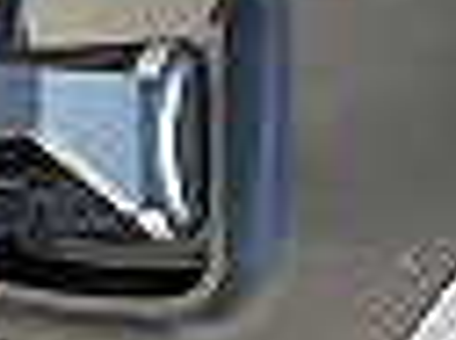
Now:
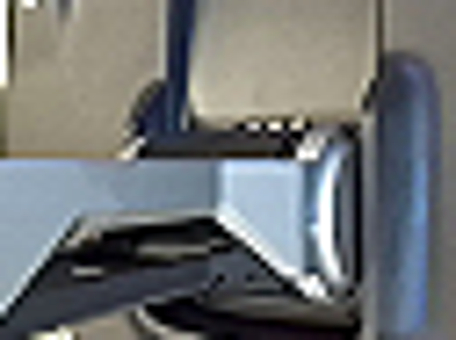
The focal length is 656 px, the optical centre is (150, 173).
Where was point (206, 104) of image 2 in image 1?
[40, 29]
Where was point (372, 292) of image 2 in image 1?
[220, 229]
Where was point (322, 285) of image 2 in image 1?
[163, 221]
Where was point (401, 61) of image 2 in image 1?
out of view
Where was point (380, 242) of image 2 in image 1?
[226, 171]
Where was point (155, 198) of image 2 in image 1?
out of view
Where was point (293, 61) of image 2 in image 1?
out of view
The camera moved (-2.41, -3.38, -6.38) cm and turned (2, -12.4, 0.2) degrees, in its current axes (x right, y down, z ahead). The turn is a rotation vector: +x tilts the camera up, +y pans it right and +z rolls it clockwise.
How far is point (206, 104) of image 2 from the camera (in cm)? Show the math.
In image 1: (40, 29)
Lens distortion: small
Without the rotation = (40, 29) rotated by (-2, 12.4, -0.2) degrees = (183, 55)
Disparity in y = 55 - 104 = -49 px
Pixels from centre = 55 - 173 = -118 px
Depth = (focal length × move down - pixels from centre × move ahead) / disparity = (656 × (-3.38) - (-118) × (-6.38)) / (-49) = (-2217.28 - 752.84) / (-49) = -2970.12 / (-49) = 60.6 cm
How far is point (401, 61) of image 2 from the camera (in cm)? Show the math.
In image 1: out of view, so can't triangulate
Depth ≈ 46.2 cm
